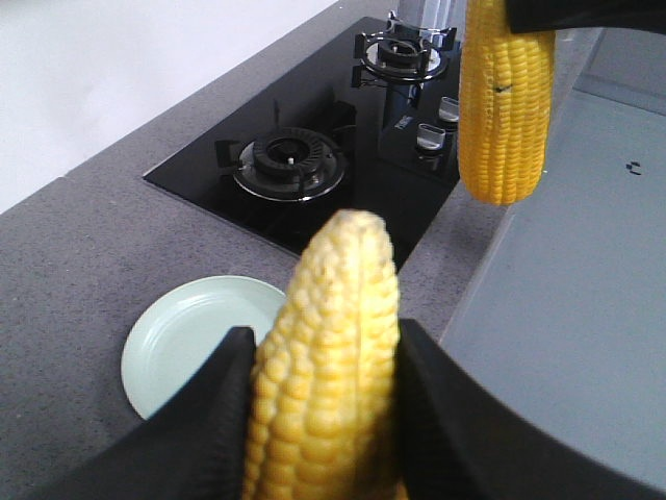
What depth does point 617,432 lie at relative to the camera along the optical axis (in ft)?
4.356

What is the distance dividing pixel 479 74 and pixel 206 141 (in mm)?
610

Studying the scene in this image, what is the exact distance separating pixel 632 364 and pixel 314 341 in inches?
66.20

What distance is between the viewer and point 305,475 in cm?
8.2

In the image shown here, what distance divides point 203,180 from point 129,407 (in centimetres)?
34.3

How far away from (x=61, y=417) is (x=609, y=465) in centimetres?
128.5

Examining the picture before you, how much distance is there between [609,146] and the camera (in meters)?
2.209

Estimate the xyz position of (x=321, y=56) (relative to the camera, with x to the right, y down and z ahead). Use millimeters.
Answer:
(0, -340, 1028)

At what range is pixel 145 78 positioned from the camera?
0.817 metres

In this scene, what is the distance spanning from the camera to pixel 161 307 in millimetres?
569

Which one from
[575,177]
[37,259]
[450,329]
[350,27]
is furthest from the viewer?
[575,177]

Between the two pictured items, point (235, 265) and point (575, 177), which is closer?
point (235, 265)

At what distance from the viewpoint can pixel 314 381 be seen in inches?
3.60

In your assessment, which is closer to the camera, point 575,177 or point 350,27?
point 350,27

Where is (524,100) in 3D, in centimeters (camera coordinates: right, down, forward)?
(10.6, -6.6, 26.8)

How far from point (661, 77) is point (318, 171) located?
7.225 feet

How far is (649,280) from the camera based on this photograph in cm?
169.4

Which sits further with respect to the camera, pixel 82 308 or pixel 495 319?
pixel 495 319

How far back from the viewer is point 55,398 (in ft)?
1.691

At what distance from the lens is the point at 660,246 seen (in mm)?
1806

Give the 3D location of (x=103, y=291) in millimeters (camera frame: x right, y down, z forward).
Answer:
(-256, 75, 609)

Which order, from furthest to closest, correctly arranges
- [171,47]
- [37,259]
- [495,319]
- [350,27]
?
1. [495,319]
2. [350,27]
3. [171,47]
4. [37,259]

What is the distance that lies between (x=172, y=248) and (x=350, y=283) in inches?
23.46
